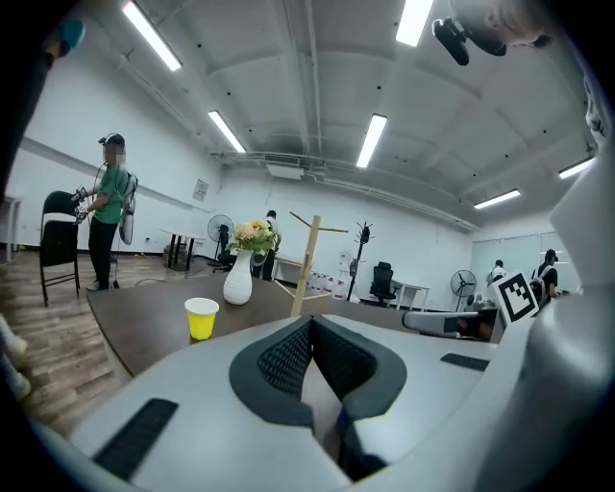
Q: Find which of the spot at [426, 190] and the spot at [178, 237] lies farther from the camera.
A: spot at [426, 190]
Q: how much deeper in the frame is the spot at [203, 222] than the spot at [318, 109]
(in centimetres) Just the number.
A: 182
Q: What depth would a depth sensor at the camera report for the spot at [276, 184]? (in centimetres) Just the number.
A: 386
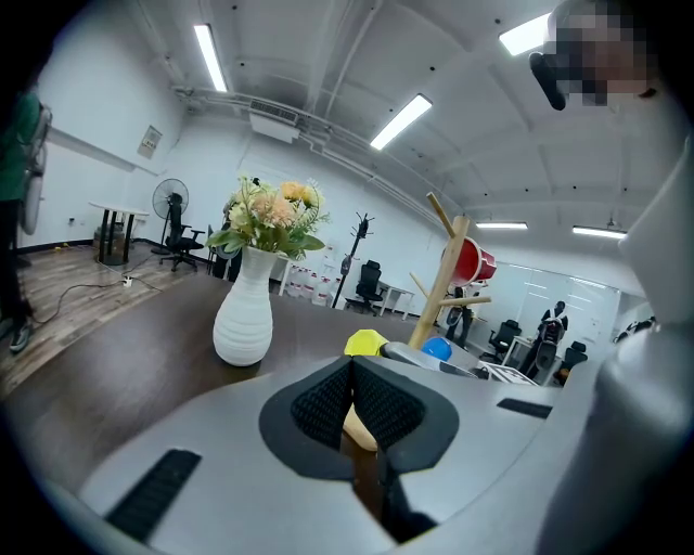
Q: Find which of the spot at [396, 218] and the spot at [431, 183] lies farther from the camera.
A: spot at [396, 218]
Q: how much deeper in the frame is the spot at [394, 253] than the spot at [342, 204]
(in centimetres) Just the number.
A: 57
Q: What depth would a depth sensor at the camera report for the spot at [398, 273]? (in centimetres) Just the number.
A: 399
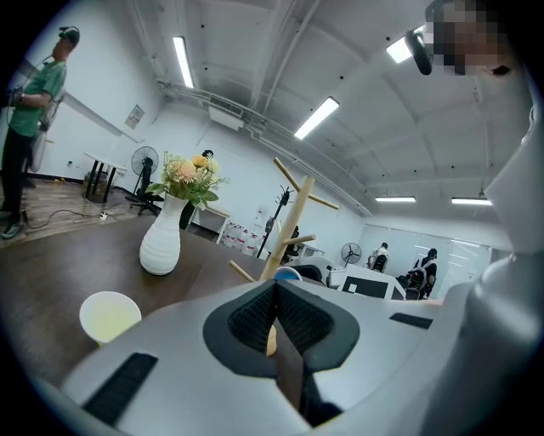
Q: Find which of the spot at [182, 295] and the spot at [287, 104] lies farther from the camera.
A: spot at [287, 104]
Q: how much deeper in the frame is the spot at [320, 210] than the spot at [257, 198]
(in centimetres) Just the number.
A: 60
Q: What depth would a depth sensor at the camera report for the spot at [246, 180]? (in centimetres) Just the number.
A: 330
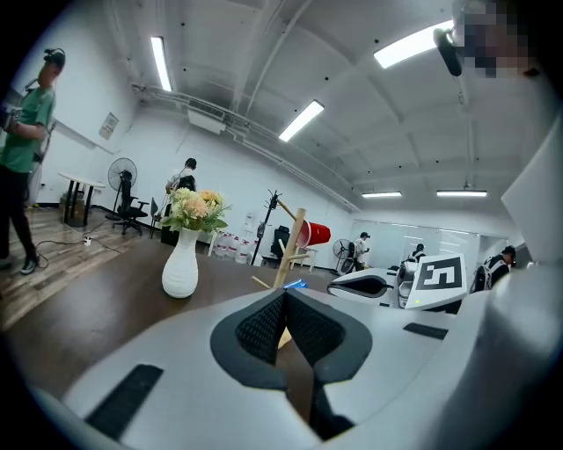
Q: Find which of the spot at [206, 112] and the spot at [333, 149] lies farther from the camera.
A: spot at [333, 149]
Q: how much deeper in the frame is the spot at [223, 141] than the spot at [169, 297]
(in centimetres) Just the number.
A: 272
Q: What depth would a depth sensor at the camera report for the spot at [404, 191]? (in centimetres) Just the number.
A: 352
